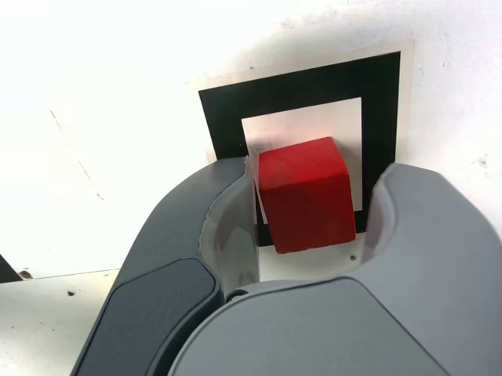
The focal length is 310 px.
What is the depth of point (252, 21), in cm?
13.6
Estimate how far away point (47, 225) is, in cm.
20.1
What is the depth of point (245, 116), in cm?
15.9
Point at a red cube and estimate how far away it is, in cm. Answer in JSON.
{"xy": [303, 188], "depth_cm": 13.6}
